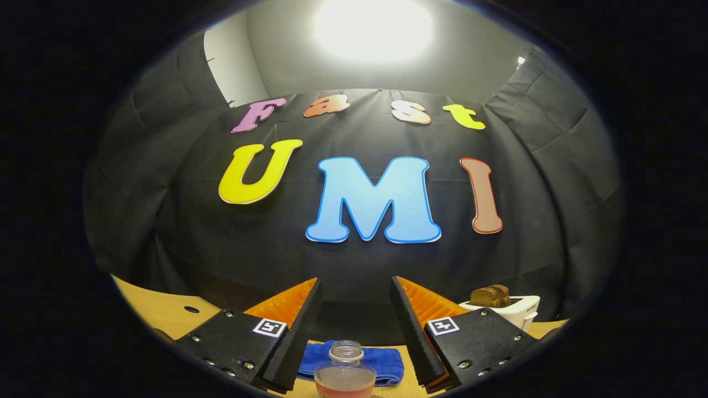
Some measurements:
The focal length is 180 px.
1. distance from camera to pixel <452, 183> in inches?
Around 19.6 inches
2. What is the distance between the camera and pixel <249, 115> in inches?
Around 31.5 inches
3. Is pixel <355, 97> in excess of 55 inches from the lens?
No
